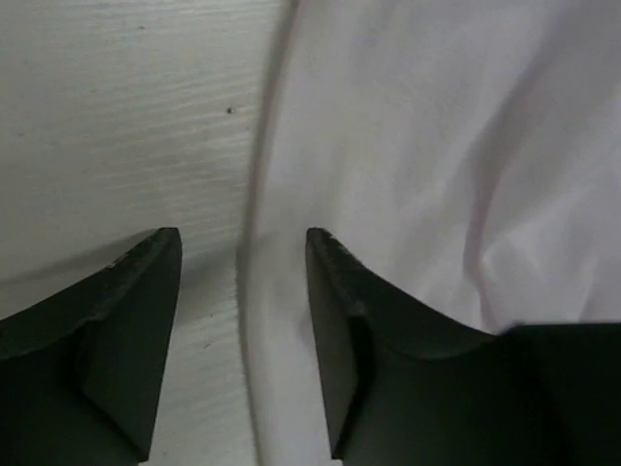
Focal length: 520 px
Lateral shift needed to align the end effector with the clothes seen at (481, 94)?
Right: 9 cm

What is the distance between the camera and the clothes seen at (481, 94)?
19 cm

